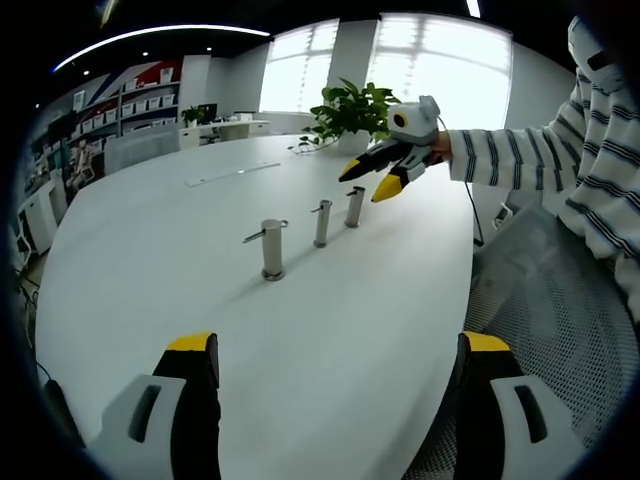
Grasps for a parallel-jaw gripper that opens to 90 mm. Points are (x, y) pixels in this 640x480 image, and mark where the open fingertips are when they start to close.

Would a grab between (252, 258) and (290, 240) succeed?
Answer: No

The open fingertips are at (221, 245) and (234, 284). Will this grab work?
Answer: No

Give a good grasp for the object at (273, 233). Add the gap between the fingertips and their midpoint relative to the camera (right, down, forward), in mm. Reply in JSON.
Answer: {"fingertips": [[255, 241], [287, 259]], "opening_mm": 45, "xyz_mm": [-65, 6, 210]}

